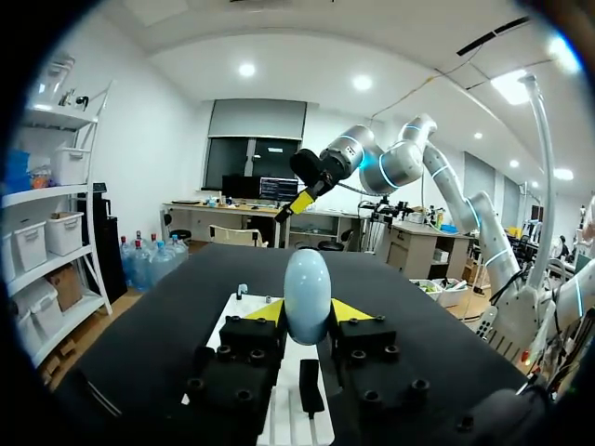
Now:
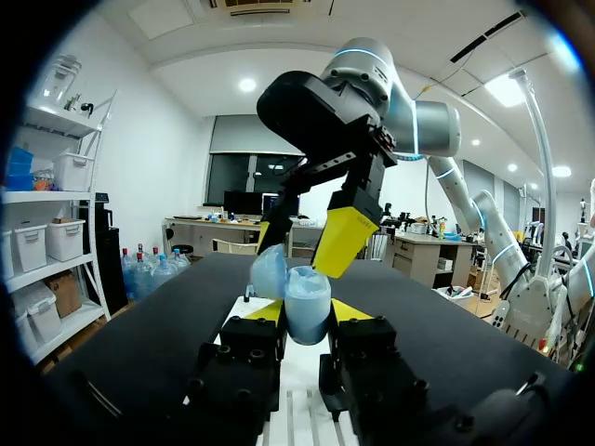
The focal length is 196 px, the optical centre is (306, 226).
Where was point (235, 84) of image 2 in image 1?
[235, 69]
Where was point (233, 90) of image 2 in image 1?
[233, 75]
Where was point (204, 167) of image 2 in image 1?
[202, 151]
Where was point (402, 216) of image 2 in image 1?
[399, 205]
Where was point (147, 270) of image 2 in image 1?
[145, 257]
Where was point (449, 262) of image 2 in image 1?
[445, 254]
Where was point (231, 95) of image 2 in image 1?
[230, 79]
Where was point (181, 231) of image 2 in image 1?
[179, 216]
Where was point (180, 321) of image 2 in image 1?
[178, 319]
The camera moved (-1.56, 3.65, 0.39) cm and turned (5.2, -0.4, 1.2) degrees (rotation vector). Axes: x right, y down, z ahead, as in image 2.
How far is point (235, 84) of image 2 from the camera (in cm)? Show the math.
Same point in image 1: (235, 69)
Lens distortion: too large to triangulate
Estimated depth ≈ 187.6 cm
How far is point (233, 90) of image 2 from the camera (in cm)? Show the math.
Same point in image 1: (233, 75)
Lens distortion: too large to triangulate
Estimated depth ≈ 201.5 cm
